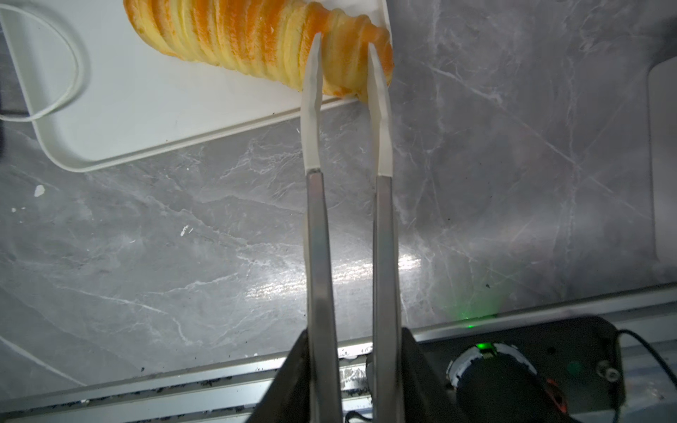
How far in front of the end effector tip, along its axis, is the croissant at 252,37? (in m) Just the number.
0.125

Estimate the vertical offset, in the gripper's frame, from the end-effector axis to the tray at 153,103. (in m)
up: 0.069

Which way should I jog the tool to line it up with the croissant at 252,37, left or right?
left

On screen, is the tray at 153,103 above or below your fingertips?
above

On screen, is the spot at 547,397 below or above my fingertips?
below

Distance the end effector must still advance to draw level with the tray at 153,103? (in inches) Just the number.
6.2

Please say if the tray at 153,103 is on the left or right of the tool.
left

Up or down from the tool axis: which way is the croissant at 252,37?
up

